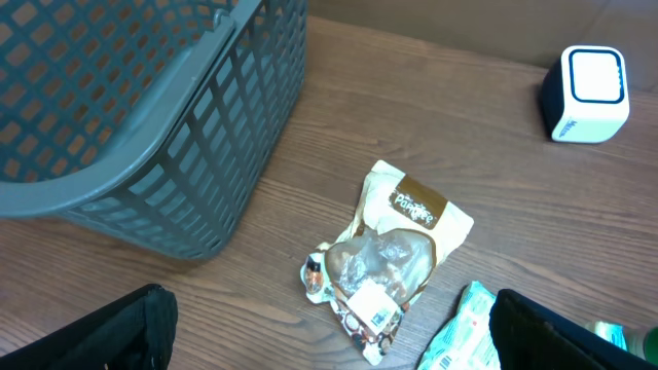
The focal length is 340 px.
(1) Quick one: lateral offset from the jaws to the brown snack bag seen at x=366, y=272 in m?
Solution: right by 0.042
(2) What is the projected distance from the fingertips to the brown snack bag seen at x=366, y=272 along the approach direction in m?
Solution: 0.235
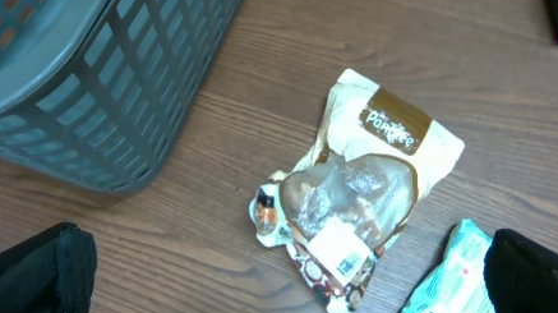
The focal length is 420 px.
(3) Quick one: lateral offset from the jaws to the brown snack bag seen at x=328, y=208 in m?
Solution: right by 0.040
(4) What is the projected distance from the fingertips to the brown snack bag seen at x=328, y=208 along the approach direction in m?
Solution: 0.234
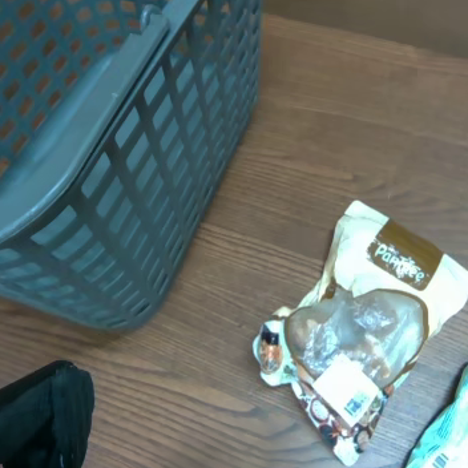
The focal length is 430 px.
(5) Quick one: lateral offset from the jaws to the brown snack bag seen at x=338, y=346 in m?
Solution: right by 0.042
(6) What is the projected distance from the fingertips to the brown snack bag seen at x=338, y=346 along the approach direction in m?
Solution: 0.235
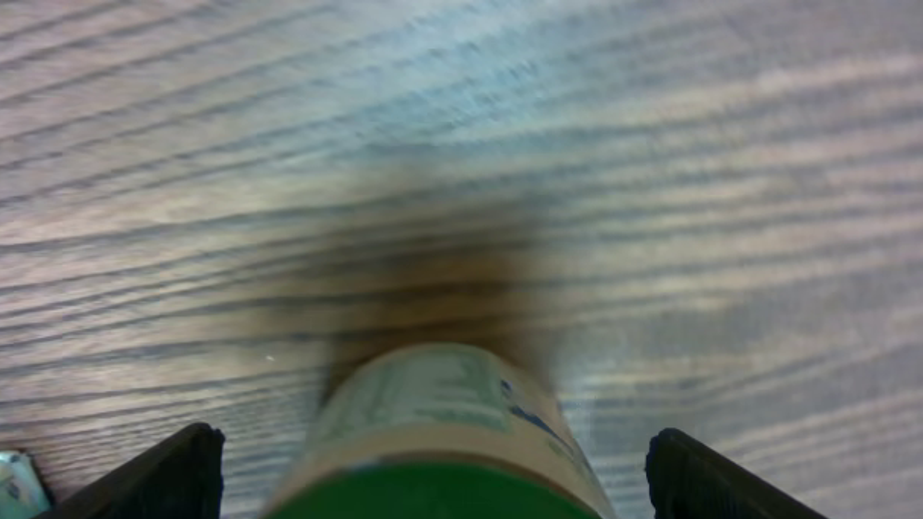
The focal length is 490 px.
(7) Quick one: lateral offset from the jaws to the green cap seen at x=402, y=504 in m?
Solution: left by 0.005
(8) What is the projected distance from the fingertips to the teal packet seen at x=6, y=499 along the approach direction in m?
Solution: 0.013
